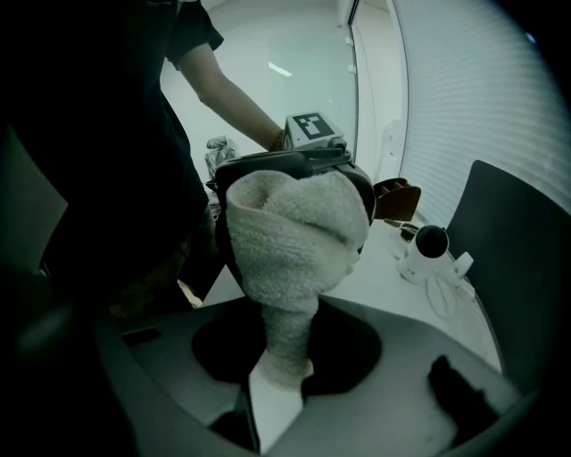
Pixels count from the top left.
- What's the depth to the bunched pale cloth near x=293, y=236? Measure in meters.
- Approximately 0.063 metres
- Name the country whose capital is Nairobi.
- Nairobi is the capital of Kenya.
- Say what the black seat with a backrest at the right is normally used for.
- Sitting on
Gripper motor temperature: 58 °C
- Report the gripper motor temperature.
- The gripper motor temperature is 58 °C.
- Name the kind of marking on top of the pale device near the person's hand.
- A black and white square marker
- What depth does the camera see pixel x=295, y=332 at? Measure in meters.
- Approximately 0.070 metres
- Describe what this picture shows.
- A gripper's wide-angle camera shows a pale cloth bunched up in front of it, with a person in dark clothes on the left and a white table and dark chair on the right.
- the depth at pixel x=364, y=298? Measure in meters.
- Approximately 0.209 metres
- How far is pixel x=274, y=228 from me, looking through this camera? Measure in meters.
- Approximately 0.062 metres
